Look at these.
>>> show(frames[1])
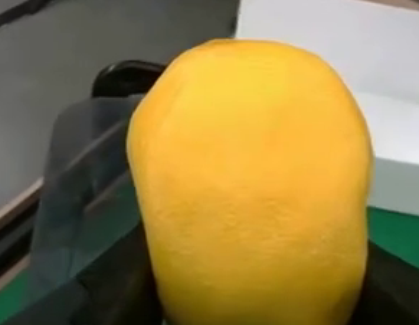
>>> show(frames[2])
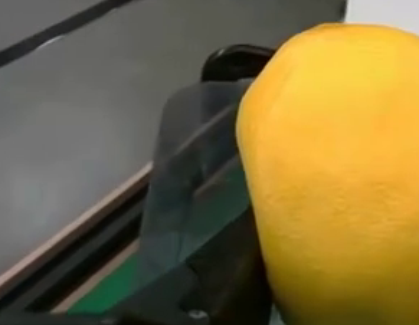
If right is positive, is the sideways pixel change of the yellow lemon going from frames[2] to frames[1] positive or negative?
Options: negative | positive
negative

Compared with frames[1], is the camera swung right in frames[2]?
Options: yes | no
no

